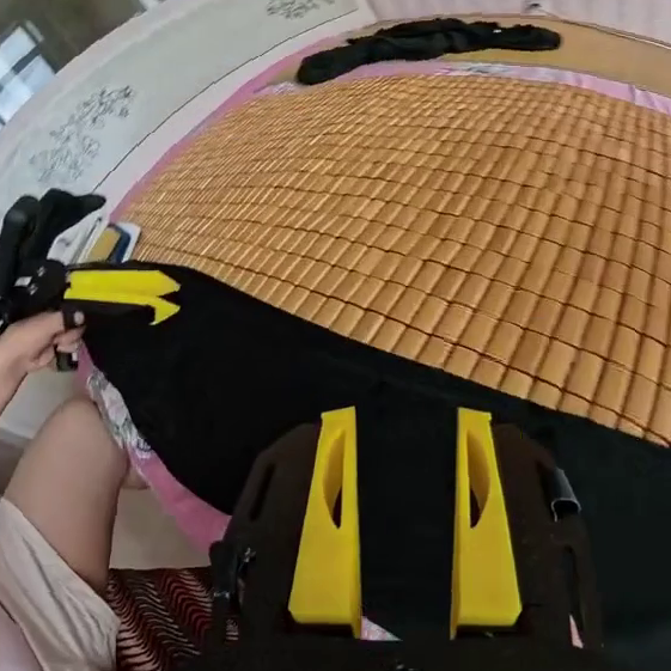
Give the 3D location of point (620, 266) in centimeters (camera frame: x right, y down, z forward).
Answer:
(25.6, -8.1, 23.8)

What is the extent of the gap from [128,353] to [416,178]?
45.6 centimetres

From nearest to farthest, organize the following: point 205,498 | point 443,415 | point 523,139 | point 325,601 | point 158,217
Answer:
point 325,601 < point 443,415 < point 205,498 < point 523,139 < point 158,217

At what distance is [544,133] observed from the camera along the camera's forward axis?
384mm

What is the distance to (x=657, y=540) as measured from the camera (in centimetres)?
11.6

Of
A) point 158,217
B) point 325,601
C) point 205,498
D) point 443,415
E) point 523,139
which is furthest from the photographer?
point 158,217

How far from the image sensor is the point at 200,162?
0.83 metres

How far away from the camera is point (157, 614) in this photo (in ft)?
1.18

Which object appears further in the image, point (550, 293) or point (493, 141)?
point (493, 141)

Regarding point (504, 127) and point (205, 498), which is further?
point (504, 127)

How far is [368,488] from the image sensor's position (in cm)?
22.5

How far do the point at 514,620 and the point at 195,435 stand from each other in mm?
343

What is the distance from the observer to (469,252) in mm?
317

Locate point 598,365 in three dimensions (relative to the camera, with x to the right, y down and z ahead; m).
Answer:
(0.198, 0.014, 0.202)

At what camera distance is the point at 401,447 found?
229mm

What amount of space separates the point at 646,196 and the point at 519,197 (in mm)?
157

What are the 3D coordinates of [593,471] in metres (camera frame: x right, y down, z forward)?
(0.165, 0.082, 0.159)

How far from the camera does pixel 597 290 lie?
237 mm

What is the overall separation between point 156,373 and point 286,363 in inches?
7.70

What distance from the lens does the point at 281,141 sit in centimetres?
66.4

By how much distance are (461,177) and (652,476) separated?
0.38 meters

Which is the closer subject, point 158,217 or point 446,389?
point 446,389

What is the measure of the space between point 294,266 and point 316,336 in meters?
0.13
